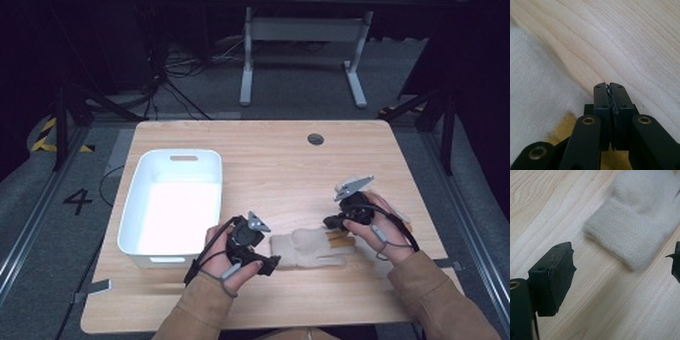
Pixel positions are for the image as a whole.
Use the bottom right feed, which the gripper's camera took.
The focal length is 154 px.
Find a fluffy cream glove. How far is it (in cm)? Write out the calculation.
Pixel: (643, 215)
Opposite edges: (612, 182), (674, 228)
Span in pixels = √((674 − 612)² + (228 − 182)²) = 77 px
True span ≈ 9.2 cm
Distance from the camera = focal length × true span / span in pixels = 154 × 9.2 / 77 = 18.4 cm
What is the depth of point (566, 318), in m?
0.141
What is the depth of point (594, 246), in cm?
16.7
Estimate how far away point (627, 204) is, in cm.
16.9
